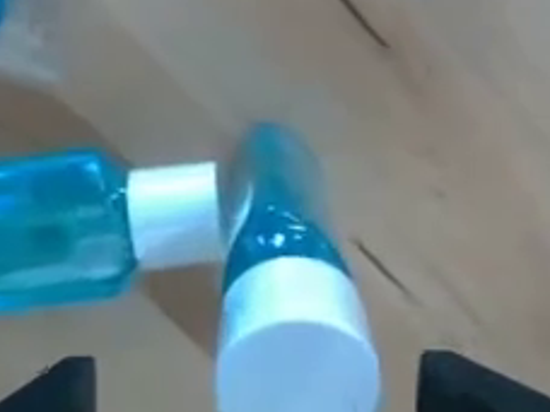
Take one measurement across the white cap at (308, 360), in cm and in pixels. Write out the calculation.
Real span ≈ 2.3 cm
Edge pixels: (218, 360), (377, 360)
Span in pixels = 377 - 218 = 159 px
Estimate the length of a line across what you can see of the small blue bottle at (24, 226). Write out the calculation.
Real span ≈ 3.5 cm
Edge pixels: (15, 160), (35, 306)
Span in pixels = √((35 - 15)² + (306 - 160)²) = 147 px
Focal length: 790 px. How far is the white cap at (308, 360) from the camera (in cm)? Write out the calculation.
Distance from the camera = focal length × real span / span in pixels = 790 × 2.3 / 159 = 11.4 cm
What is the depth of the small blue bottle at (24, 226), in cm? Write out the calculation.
Distance from the camera = focal length × real span / span in pixels = 790 × 3.5 / 147 = 18.8 cm
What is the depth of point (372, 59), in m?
0.18
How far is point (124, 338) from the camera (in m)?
0.21
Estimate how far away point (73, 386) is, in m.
0.09
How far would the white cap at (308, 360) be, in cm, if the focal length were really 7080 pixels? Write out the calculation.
Distance from the camera = focal length × real span / span in pixels = 7080 × 2.3 / 159 = 102.4 cm
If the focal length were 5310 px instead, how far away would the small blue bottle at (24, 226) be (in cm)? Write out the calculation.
Distance from the camera = focal length × real span / span in pixels = 5310 × 3.5 / 147 = 126.4 cm
